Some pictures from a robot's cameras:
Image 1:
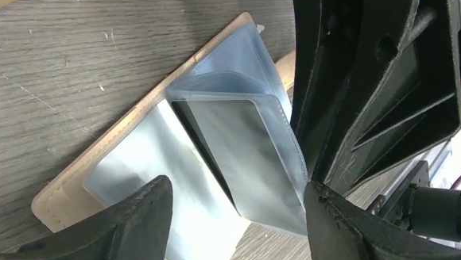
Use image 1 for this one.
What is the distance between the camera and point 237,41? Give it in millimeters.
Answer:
Its depth is about 200 millimeters.
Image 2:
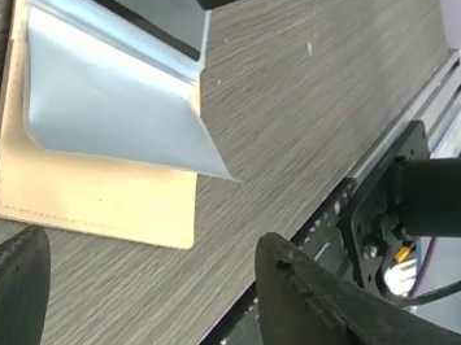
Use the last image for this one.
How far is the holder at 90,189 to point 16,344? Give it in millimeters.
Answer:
Straight line: 101 millimeters.
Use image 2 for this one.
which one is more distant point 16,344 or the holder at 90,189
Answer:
The holder at 90,189 is deeper.
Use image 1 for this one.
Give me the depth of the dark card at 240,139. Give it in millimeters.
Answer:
About 155 millimeters from the camera.
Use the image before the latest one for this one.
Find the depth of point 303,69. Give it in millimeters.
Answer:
Roughly 159 millimeters from the viewpoint.
